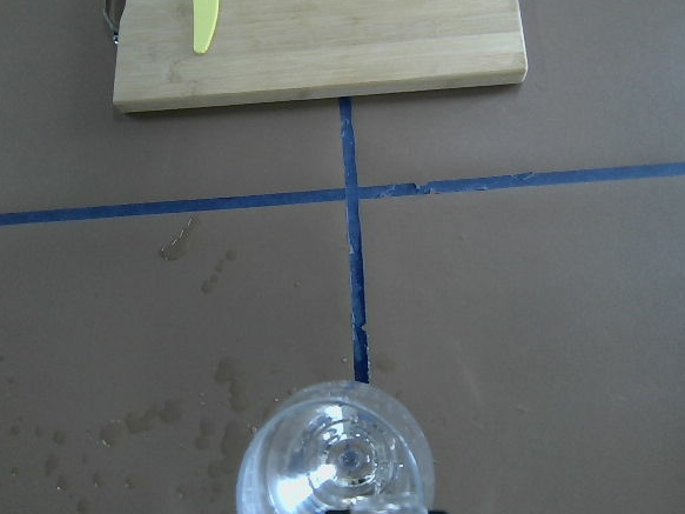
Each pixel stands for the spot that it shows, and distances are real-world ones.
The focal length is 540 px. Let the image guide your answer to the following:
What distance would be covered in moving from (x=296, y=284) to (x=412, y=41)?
8.31 inches

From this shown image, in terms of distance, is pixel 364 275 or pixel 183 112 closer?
pixel 364 275

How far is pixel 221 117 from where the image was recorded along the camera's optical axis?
44.3cm

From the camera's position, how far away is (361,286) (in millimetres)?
399

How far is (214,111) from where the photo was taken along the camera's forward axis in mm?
445

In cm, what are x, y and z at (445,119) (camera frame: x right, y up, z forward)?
(8.1, 10.8, 42.6)

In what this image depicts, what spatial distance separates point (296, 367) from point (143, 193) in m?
0.185

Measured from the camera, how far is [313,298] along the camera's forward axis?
39.9 centimetres

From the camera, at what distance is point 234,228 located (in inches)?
16.45

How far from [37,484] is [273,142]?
301mm

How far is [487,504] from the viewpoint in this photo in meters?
0.356

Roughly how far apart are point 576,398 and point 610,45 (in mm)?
277

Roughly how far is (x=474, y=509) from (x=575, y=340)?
132mm

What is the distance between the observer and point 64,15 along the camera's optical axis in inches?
18.93

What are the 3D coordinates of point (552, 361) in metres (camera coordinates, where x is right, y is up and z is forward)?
(0.144, -0.072, 0.375)

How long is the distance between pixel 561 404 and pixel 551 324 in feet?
0.177

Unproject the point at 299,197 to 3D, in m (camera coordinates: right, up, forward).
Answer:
(-0.034, 0.046, 0.420)

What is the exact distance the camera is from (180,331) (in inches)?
15.79

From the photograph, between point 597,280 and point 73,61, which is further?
point 73,61

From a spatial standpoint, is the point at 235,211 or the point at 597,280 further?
the point at 235,211

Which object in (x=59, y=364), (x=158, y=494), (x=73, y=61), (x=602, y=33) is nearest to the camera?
(x=158, y=494)

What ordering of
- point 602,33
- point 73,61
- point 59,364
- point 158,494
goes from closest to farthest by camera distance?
1. point 158,494
2. point 59,364
3. point 602,33
4. point 73,61

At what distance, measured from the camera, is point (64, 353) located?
0.404 metres
